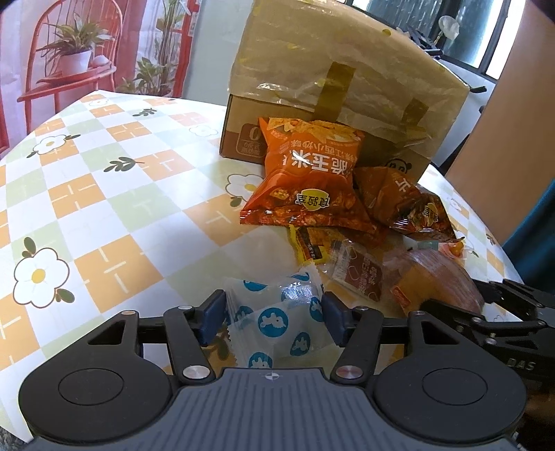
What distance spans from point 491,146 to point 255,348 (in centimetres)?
72.4

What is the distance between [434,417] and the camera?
3.8 cm

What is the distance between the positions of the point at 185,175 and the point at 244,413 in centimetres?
26.3

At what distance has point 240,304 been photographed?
5.29 inches

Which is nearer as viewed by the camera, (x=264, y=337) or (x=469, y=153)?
(x=264, y=337)

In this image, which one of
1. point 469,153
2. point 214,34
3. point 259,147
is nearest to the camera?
point 259,147

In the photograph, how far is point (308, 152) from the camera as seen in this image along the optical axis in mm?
227

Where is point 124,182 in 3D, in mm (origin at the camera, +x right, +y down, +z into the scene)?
(-159, -51, 232)

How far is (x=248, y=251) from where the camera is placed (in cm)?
22.0

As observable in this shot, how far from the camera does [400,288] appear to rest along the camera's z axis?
0.193 meters

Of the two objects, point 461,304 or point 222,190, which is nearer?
point 461,304

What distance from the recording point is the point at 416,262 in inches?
7.31

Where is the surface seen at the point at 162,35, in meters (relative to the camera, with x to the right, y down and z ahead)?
(-0.535, -0.913, 0.859)

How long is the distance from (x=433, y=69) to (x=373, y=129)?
11.8cm

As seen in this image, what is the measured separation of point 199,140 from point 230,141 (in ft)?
0.213

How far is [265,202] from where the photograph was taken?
0.241 meters

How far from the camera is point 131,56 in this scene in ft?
2.571

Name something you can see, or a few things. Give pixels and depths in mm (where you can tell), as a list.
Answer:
- tablecloth [104,208]: 201 mm
- yellow sachet [309,243]: 231 mm
- small brown packet [361,274]: 225 mm
- red chair [70,83]
